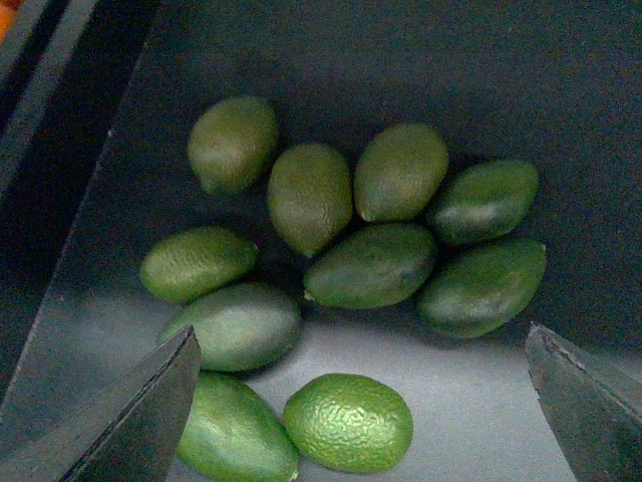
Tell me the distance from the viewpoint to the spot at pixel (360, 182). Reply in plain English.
Estimated at 288 mm.

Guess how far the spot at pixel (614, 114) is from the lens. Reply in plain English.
About 342 mm from the camera.

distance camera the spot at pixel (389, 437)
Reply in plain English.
Roughly 230 mm from the viewpoint.

